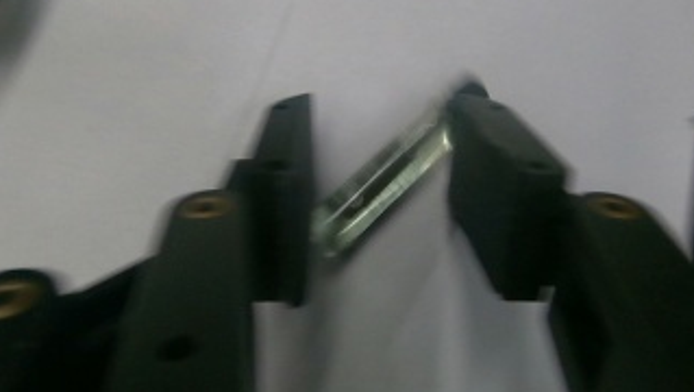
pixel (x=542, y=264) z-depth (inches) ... 3
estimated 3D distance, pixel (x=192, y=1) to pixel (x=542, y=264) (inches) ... 4
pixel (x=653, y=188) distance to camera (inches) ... 5
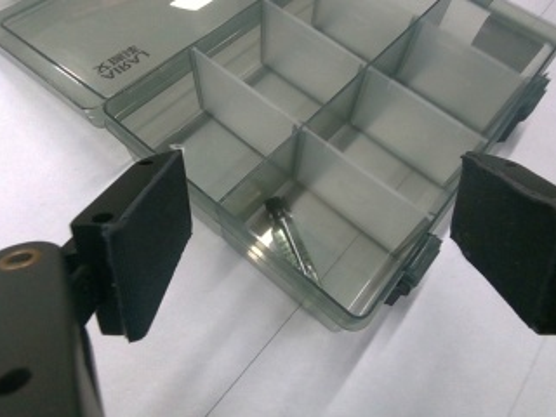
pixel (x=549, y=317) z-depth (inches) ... 3
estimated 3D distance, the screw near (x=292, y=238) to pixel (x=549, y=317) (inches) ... 4
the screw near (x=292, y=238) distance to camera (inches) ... 7
